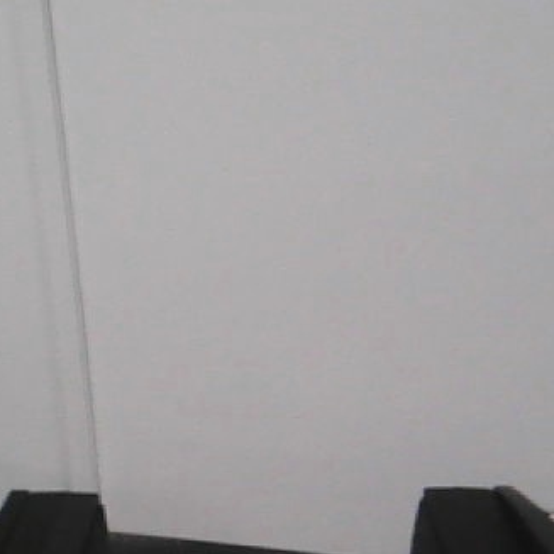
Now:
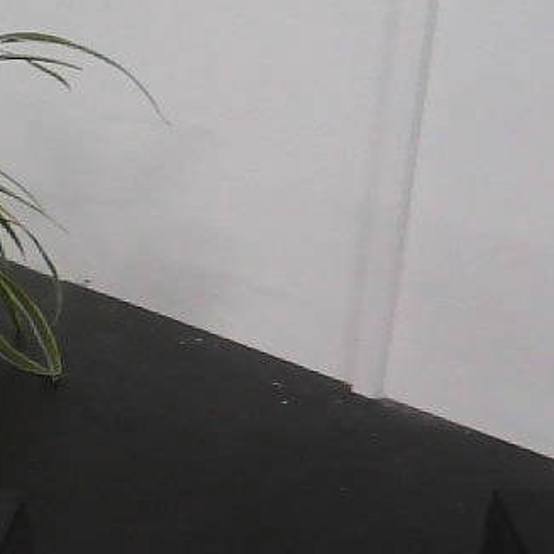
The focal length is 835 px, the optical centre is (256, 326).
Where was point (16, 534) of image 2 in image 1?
on the gripper
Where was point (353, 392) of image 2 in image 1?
hidden
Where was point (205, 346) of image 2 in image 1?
out of view
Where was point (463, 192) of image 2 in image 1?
[126, 354]
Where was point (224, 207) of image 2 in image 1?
out of view
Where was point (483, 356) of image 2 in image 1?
[174, 478]
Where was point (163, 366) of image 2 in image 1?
out of view
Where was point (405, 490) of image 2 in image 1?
out of view
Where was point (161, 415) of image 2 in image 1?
out of view
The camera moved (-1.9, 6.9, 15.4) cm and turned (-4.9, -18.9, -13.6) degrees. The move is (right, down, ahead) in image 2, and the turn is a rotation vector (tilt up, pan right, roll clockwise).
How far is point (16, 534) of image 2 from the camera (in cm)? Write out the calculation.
In image 1: it moves with the camera, so can't triangulate
Depth ≈ 10.8 cm
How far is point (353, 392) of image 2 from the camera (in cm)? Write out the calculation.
In image 1: hidden, so can't triangulate
Depth ≈ 78.5 cm
